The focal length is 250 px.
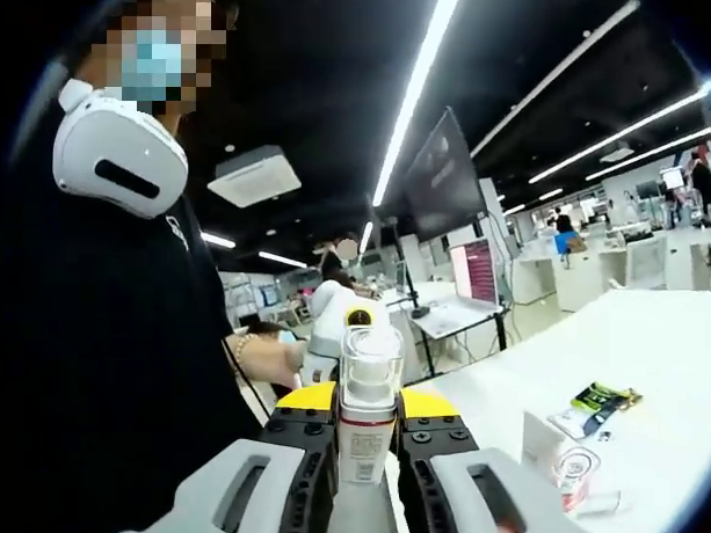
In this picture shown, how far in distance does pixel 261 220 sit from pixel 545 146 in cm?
569.2

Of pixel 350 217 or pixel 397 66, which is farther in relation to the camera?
pixel 350 217

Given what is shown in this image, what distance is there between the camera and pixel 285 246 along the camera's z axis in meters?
5.601

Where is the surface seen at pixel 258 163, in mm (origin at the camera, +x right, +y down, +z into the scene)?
(-1066, -1113, 2342)

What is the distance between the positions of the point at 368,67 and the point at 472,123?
1825 millimetres

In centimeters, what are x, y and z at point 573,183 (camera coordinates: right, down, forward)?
(497.7, -202.1, 372.6)

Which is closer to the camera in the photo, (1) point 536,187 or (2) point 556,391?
(2) point 556,391

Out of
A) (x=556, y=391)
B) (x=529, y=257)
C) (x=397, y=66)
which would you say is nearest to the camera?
(x=556, y=391)

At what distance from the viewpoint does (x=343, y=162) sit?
3360 mm

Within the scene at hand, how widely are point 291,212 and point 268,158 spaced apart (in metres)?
2.297

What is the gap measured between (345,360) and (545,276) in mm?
4093

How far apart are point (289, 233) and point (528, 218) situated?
549.3cm

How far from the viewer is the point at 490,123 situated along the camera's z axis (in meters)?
2.667

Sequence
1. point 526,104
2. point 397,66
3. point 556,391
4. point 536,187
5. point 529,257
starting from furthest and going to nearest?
point 536,187 > point 529,257 > point 526,104 > point 397,66 > point 556,391

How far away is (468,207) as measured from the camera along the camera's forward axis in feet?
2.163

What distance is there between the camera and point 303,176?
3.499m

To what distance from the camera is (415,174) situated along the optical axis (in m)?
1.034

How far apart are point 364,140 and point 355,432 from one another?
3.294 metres

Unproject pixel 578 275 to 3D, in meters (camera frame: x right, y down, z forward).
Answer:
(2.383, 0.064, 1.820)

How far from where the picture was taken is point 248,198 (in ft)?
9.829

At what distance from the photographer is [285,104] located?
197.9 centimetres

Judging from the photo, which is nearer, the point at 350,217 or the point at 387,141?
the point at 387,141

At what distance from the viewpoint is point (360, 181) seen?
401.3 centimetres
